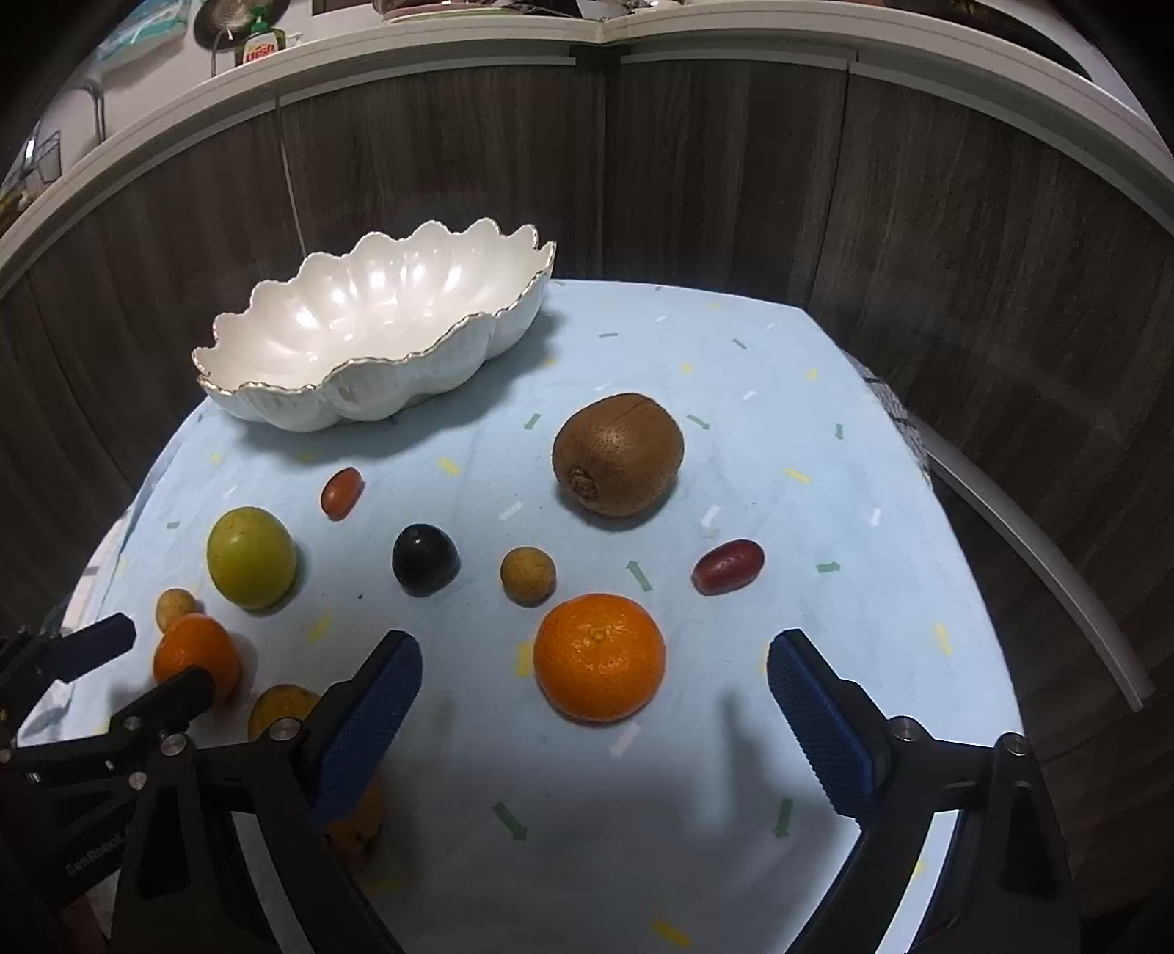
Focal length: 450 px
Picture-wise, is the kiwi up or down from the cloth seen at (734,734)? Return JSON.

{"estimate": "up"}

In the robot's view, is the kiwi wider than 13 centimeters? Return JSON.

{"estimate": false}

Looking at this image, is the mandarin narrow enough for a gripper whose fingers open to 10 centimeters? Return JSON.

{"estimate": true}

Compared with the white scalloped bowl seen at (330,403), is the kiwi on the right or the left in the picture? Return JSON.

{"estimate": "right"}

Toward which side of the frame must the cloth seen at (734,734) be moved to get to the dark plum? Say left or right. Return JSON.

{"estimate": "left"}

Should the mandarin go down or up in the frame in order to reach the white scalloped bowl seen at (330,403)? Return JSON.

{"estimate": "up"}

If the robot picked up the white scalloped bowl seen at (330,403), would it need to carry it left or right to reach the mandarin? Return JSON.

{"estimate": "right"}

The white scalloped bowl seen at (330,403) is the goal; which way does the mandarin move relative to the camera: farther or closer? Return JSON.

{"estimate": "farther"}

